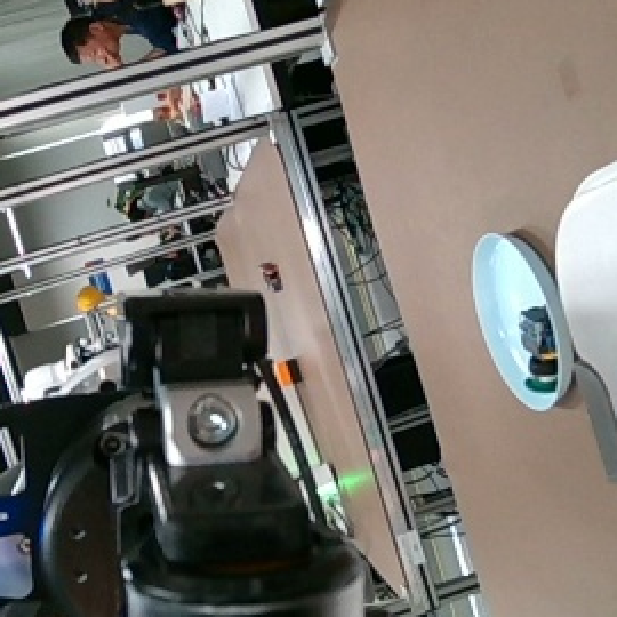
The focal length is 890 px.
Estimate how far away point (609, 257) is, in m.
0.38
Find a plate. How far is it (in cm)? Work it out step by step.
Position in the image: (515, 289)
Edge pixels: (500, 236), (546, 410)
Size in the image = √((546 − 500)² + (410 − 236)²) = 180 px
Actual size ≈ 17.8 cm
Distance = focal length × actual size ÷ size in the image = 890 × 17.8 ÷ 180 = 88.0 cm
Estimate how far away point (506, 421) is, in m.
1.08
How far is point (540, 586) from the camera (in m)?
1.12
